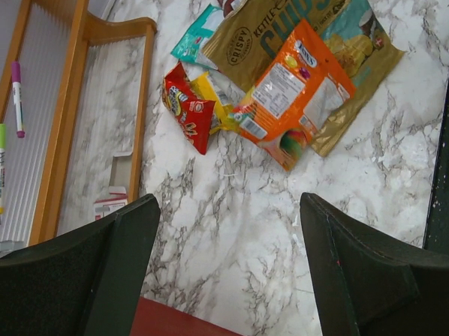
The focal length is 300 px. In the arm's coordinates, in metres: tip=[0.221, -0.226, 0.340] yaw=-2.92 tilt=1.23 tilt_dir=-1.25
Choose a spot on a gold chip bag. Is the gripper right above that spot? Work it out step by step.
Gold chip bag: pixel (245, 43)
Going straight down, the gripper lands at: (293, 244)
Error right in the image ≈ -0.024 m
Error up in the image ≈ 0.224 m
Image right, in the arm's axes = (cos(yaw), sin(yaw)) = (cos(-2.92), sin(-2.92)) = (-0.976, -0.220)
Image up, in the arm's axes = (-sin(yaw), cos(yaw)) = (0.220, -0.976)
Move = error right × image right + error up × image up = -0.024 × (-0.976, -0.220) + 0.224 × (0.220, -0.976) = (0.073, -0.213) m
Target = tip + move = (0.221, -0.226) + (0.073, -0.213) = (0.294, -0.439) m
Distance to move = √(0.073² + (-0.213)²) = 0.225 m
Lined up (within 0.02 m)? 0.225 ≥ 0.02, so no
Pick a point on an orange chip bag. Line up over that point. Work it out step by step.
Orange chip bag: pixel (304, 85)
Going straight down, the gripper lands at: (293, 244)
Error right in the image ≈ 0.039 m
Error up in the image ≈ 0.197 m
Image right, in the arm's axes = (cos(yaw), sin(yaw)) = (cos(-2.92), sin(-2.92)) = (-0.976, -0.220)
Image up, in the arm's axes = (-sin(yaw), cos(yaw)) = (0.220, -0.976)
Move = error right × image right + error up × image up = 0.039 × (-0.976, -0.220) + 0.197 × (0.220, -0.976) = (0.005, -0.201) m
Target = tip + move = (0.221, -0.226) + (0.005, -0.201) = (0.226, -0.427) m
Distance to move = √(0.005² + (-0.201)²) = 0.201 m
Lined up to begin with (within 0.02 m)? 0.201 ≥ 0.02, so no
